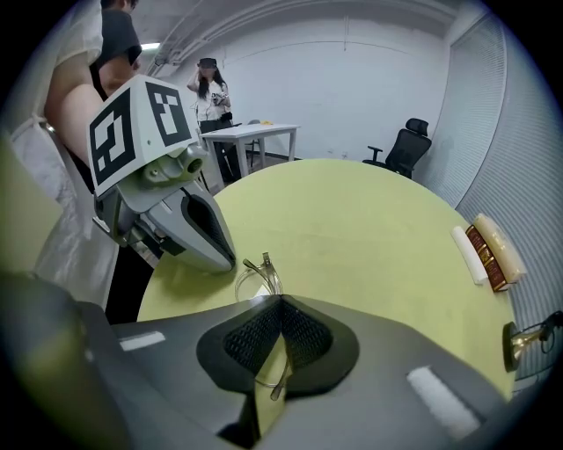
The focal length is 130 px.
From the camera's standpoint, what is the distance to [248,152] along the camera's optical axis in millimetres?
2768

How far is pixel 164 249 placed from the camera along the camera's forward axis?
0.306 feet

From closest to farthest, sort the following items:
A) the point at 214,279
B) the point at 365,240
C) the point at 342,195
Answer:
1. the point at 214,279
2. the point at 365,240
3. the point at 342,195

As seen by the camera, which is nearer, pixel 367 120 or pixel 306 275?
pixel 306 275

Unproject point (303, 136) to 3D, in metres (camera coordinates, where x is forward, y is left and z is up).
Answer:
(2.106, -0.398, 1.645)

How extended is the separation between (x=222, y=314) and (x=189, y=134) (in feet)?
0.492

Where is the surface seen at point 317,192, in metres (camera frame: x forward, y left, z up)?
(0.307, -0.085, 0.085)

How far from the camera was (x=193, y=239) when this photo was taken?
10.5 cm

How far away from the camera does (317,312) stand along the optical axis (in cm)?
7.3

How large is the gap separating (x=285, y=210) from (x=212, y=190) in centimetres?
191.9

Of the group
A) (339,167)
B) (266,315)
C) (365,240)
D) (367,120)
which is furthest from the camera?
(367,120)

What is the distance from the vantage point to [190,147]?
0.097m

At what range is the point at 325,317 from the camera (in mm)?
65

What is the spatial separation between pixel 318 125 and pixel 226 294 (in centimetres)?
256.5

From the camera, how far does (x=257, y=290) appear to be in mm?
146

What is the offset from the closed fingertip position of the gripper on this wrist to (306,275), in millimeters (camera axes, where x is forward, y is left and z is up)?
(54, -38, -8)

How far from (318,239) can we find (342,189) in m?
0.197

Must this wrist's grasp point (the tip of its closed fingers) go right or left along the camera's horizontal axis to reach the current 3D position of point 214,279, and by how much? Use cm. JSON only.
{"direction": "left", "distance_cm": 8.0}

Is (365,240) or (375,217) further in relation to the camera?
(375,217)

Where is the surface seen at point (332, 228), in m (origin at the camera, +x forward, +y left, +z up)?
(0.222, -0.089, -0.001)

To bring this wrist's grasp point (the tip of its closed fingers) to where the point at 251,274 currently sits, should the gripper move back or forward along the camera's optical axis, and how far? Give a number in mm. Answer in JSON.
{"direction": "forward", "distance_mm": 54}

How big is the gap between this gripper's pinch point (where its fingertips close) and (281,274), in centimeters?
5.5

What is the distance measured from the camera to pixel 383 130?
4.470 feet

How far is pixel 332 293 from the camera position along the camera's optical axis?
14.4cm

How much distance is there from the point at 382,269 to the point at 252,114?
10.869 feet

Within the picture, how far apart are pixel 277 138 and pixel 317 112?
1.011m
